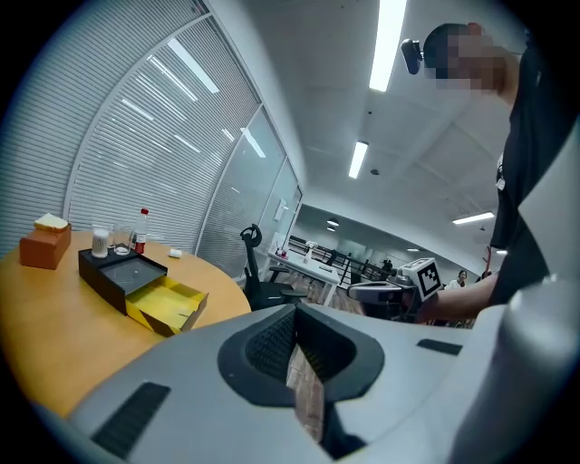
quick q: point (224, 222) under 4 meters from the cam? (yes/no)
Yes.
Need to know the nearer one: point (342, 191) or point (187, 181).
It's point (187, 181).
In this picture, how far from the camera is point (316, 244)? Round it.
It's about 2.2 meters away.
